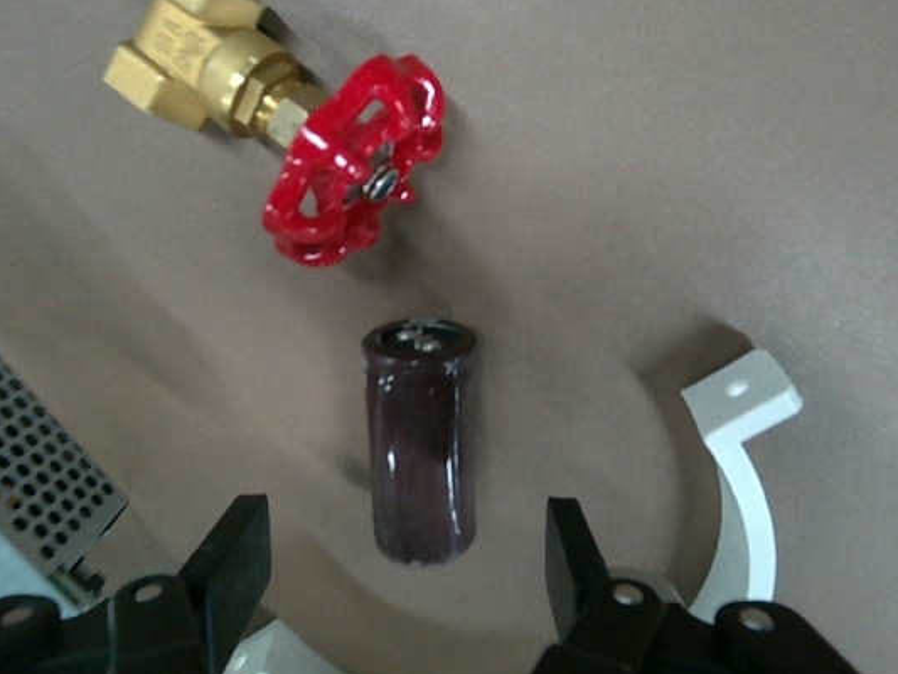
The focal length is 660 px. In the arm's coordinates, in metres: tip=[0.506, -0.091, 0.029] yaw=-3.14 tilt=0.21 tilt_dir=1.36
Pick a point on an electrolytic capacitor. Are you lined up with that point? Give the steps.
Electrolytic capacitor: pixel (420, 359)
Where the gripper would land: (409, 525)
Gap right in the picture ≈ 0.004 m
Gap up in the picture ≈ 0.048 m
Picture right, in the arm's axes = (cos(yaw), sin(yaw)) = (cos(-3.14), sin(-3.14)) = (-1.000, -0.002)
Picture up, in the arm's axes = (-sin(yaw), cos(yaw)) = (0.002, -1.000)
Move = gap right · picture right + gap up · picture up = 0.004 · (-1.000, -0.002) + 0.048 · (0.002, -1.000) = (-0.004, -0.048) m
Target = tip + move = (0.506, -0.091) + (-0.004, -0.048) = (0.502, -0.139) m
Distance to move = √((-0.004)² + (-0.048)²) = 0.048 m
Lined up (within 0.02 m)? 0.048 ≥ 0.02, so no
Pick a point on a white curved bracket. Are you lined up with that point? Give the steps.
White curved bracket: pixel (750, 395)
Where the gripper would land: (409, 525)
Gap right in the picture ≈ 0.087 m
Gap up in the picture ≈ 0.035 m
Picture right, in the arm's axes = (cos(yaw), sin(yaw)) = (cos(-3.14), sin(-3.14)) = (-1.000, -0.002)
Picture up, in the arm's axes = (-sin(yaw), cos(yaw)) = (0.002, -1.000)
Move = gap right · picture right + gap up · picture up = 0.087 · (-1.000, -0.002) + 0.035 · (0.002, -1.000) = (-0.087, -0.035) m
Target = tip + move = (0.506, -0.091) + (-0.087, -0.035) = (0.419, -0.126) m
Distance to move = √((-0.087)² + (-0.035)²) = 0.094 m
Lined up (within 0.02 m)? 0.094 ≥ 0.02, so no
